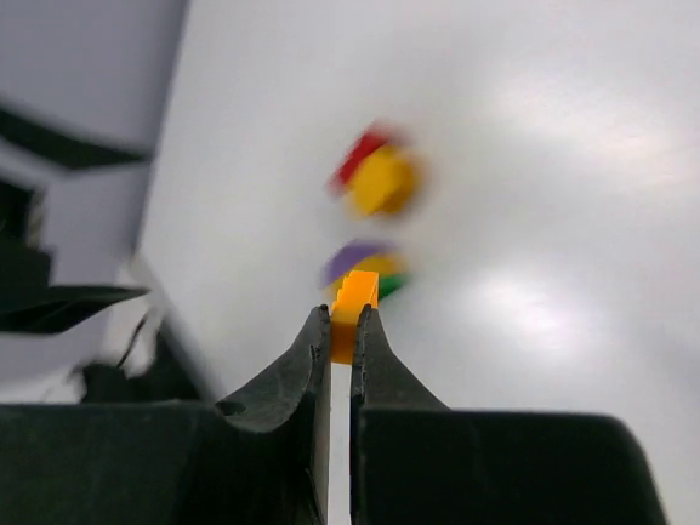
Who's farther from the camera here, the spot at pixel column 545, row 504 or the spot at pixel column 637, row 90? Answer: the spot at pixel column 637, row 90
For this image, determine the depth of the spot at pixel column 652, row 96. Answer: 26.4 cm
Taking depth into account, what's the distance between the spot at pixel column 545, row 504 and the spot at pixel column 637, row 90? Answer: 30.8 cm
